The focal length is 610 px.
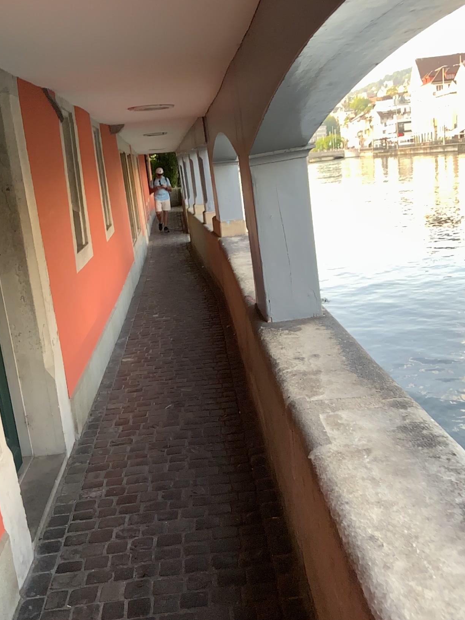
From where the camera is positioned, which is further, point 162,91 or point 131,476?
point 162,91

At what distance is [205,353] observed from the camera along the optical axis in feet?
16.0

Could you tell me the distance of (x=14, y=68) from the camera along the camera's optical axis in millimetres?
2765

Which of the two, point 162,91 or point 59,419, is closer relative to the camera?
point 59,419

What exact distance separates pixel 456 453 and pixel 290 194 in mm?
1696

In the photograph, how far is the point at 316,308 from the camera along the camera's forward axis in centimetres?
317

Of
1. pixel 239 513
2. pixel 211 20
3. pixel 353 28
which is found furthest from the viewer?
pixel 239 513

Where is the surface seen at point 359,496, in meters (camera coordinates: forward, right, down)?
(1.51, 0.31, 0.46)

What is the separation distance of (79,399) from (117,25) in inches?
99.9

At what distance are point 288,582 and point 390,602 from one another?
1.09 metres

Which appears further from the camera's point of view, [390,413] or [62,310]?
[62,310]

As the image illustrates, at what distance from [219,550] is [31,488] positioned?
108 centimetres

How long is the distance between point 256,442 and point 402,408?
140 cm

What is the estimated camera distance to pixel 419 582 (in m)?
1.20

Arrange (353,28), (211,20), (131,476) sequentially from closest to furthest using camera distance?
(353,28), (211,20), (131,476)

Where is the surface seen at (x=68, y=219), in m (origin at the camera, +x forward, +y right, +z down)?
(3.85, -1.04, -0.57)

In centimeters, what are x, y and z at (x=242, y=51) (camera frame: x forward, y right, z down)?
(251, 4, -107)

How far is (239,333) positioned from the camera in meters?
4.43

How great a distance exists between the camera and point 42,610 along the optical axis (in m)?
2.13

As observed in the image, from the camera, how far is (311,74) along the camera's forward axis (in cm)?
176

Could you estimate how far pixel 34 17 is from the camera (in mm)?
1912

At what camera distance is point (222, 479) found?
9.55 ft

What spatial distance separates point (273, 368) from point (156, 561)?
883 millimetres
